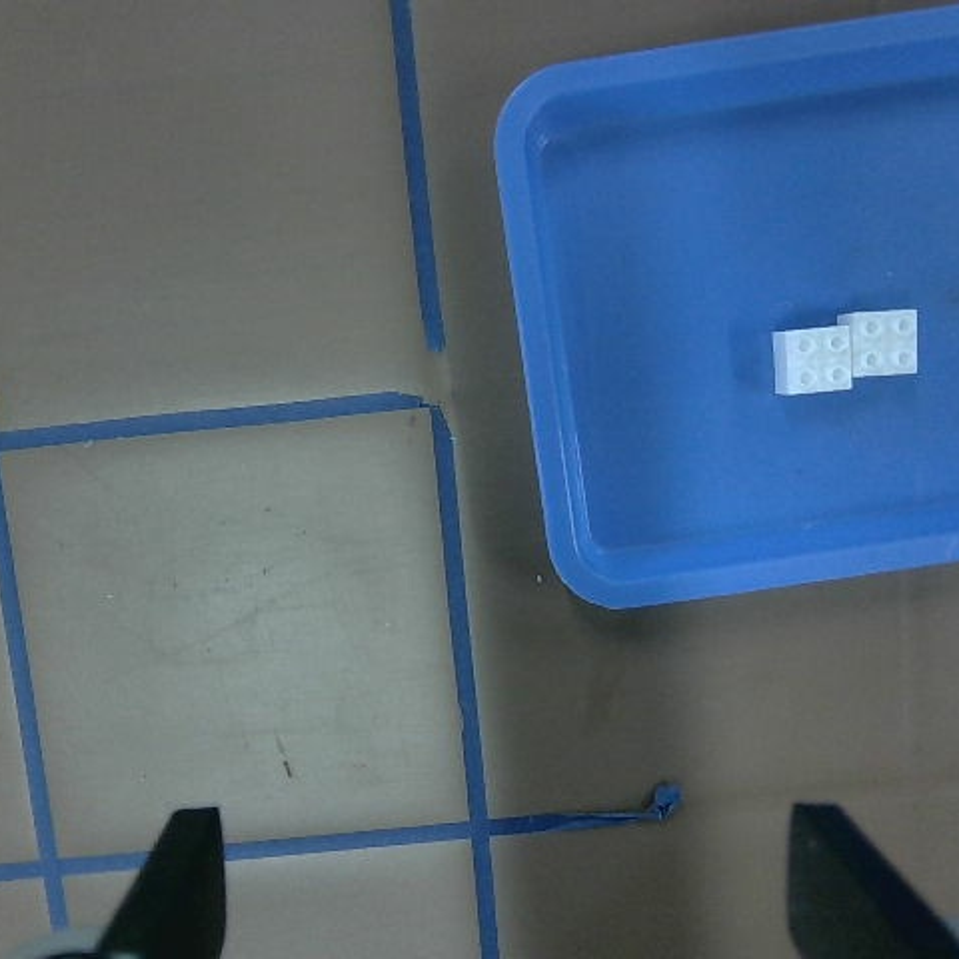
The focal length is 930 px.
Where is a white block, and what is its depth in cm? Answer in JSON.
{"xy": [814, 358], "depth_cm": 46.2}
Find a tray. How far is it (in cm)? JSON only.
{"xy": [706, 198], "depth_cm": 47.2}
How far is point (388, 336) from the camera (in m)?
0.482
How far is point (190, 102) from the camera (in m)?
0.468
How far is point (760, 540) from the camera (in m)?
0.489
